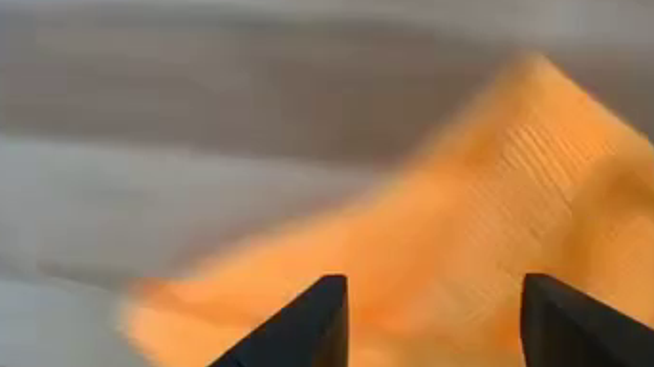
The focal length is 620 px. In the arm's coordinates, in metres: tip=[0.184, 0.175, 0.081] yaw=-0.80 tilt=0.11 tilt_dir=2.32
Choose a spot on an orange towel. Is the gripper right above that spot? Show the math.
Orange towel: at (532, 194)
Spot straight below the gripper: (450, 165)
Error right in the image ≈ 0.023 m
Error up in the image ≈ -0.006 m
Image right, in the arm's axes = (cos(yaw), sin(yaw)) = (cos(-0.80), sin(-0.80)) = (0.697, -0.717)
Image up, in the arm's axes = (-sin(yaw), cos(yaw)) = (0.717, 0.697)
Move = error right × image right + error up × image up = 0.023 × (0.697, -0.717) + (-0.006) × (0.717, 0.697) = (0.012, -0.021) m
New position = tip + move = (0.184, 0.175) + (0.012, -0.021) = (0.196, 0.154) m
Distance to move = √(0.012² + (-0.021)²) = 0.024 m
Lined up (within 0.02 m)? 0.024 ≥ 0.02, so no
